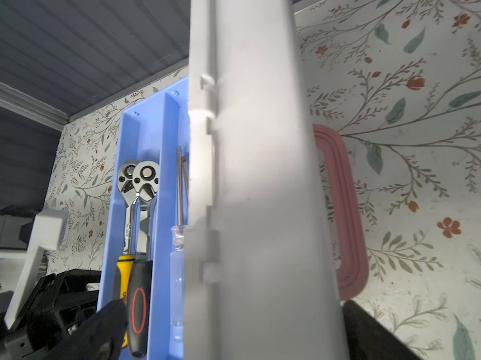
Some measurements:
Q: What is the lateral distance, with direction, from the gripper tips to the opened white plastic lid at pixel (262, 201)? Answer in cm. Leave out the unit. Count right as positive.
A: 1.2
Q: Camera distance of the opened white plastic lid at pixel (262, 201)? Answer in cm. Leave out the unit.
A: 8.0
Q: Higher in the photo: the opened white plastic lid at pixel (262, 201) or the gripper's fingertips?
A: the opened white plastic lid at pixel (262, 201)
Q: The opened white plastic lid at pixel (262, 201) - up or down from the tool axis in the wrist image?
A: up
